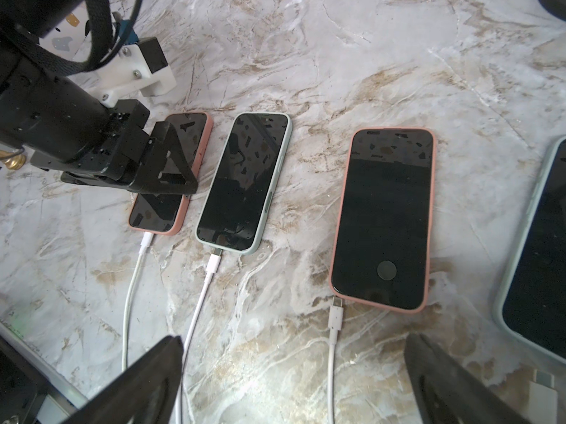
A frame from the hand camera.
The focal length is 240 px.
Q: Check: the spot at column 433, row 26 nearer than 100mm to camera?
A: no
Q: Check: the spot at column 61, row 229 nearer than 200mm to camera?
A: no
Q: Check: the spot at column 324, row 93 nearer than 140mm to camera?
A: no
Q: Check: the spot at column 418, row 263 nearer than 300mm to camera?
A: yes
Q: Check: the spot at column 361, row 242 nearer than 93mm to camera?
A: no
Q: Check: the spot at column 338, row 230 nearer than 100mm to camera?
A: no
